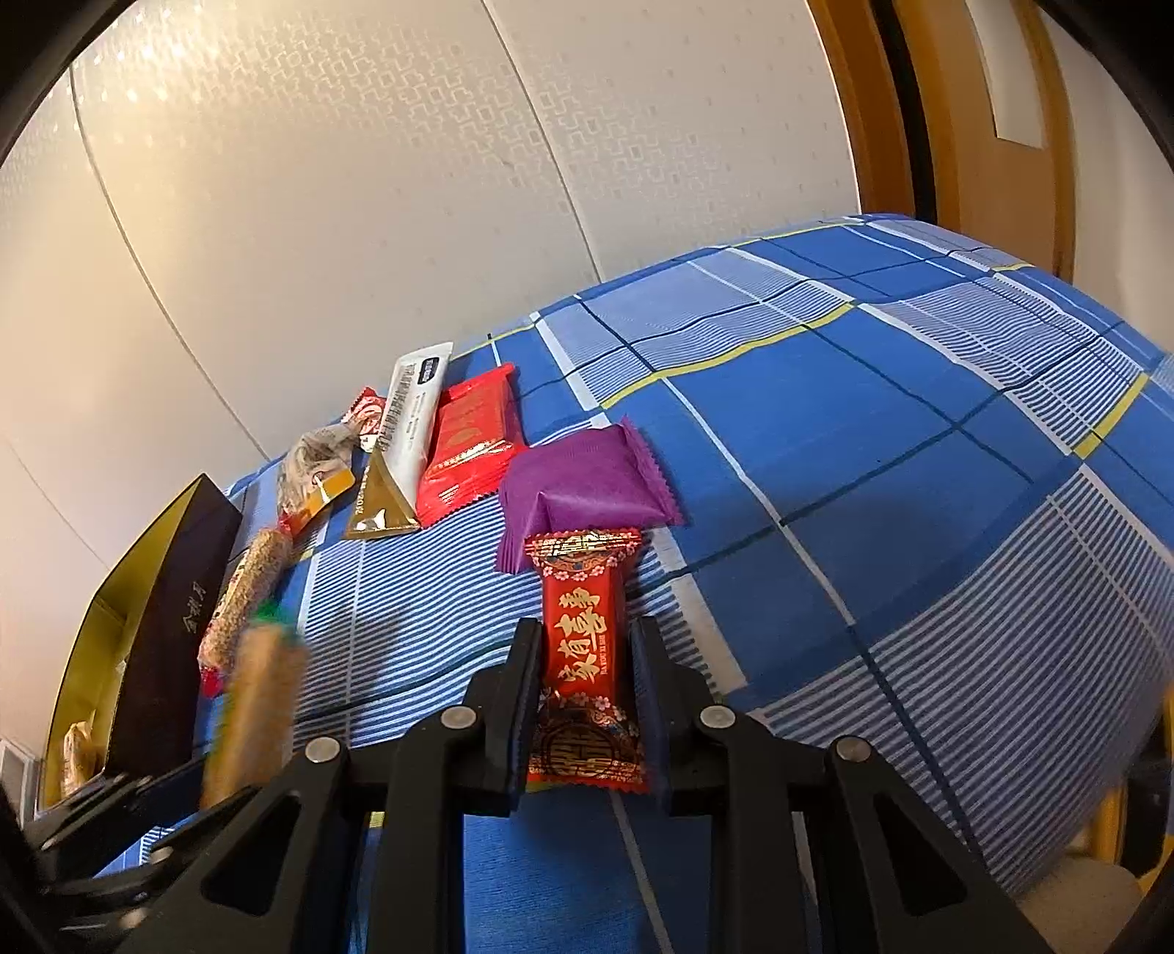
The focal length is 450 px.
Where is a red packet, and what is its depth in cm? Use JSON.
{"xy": [585, 733], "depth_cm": 10.1}
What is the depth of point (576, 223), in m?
0.35
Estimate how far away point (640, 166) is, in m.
0.32
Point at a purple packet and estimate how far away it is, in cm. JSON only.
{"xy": [596, 478], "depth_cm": 14.8}
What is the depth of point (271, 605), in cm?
20.5
